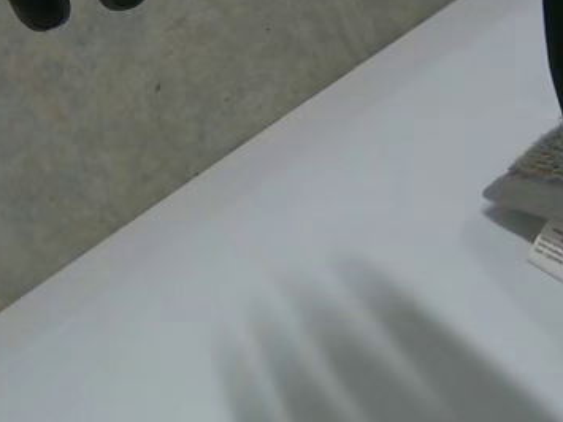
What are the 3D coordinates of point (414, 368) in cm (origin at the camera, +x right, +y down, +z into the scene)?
(5.0, 5.9, 23.3)

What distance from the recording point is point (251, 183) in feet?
1.775

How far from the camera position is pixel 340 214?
1.261 feet

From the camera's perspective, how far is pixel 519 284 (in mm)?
236

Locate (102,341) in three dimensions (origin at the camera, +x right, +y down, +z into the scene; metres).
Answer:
(-0.123, 0.090, 0.436)

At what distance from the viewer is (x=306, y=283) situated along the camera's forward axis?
0.335 meters

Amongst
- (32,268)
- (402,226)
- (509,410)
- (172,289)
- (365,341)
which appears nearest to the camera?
(509,410)

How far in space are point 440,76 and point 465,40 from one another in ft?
0.231

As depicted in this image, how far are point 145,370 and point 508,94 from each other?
0.281 meters

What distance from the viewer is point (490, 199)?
29.3 centimetres

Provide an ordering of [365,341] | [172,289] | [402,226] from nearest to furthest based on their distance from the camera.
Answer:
[365,341], [402,226], [172,289]

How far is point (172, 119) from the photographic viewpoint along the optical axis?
0.660 meters

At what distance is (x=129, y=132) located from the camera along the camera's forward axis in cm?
65.3

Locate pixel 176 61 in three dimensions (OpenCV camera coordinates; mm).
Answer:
(-107, -155, 645)

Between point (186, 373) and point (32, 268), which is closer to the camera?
point (186, 373)

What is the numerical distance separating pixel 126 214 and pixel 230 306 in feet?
1.119

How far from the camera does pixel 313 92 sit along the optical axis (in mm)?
687

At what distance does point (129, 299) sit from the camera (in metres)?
0.476

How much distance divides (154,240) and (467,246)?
34.8cm

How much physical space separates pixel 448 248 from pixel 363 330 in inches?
2.19

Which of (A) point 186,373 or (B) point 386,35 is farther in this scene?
(B) point 386,35

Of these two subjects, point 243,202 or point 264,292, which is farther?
point 243,202

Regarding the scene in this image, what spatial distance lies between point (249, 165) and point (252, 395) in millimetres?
330
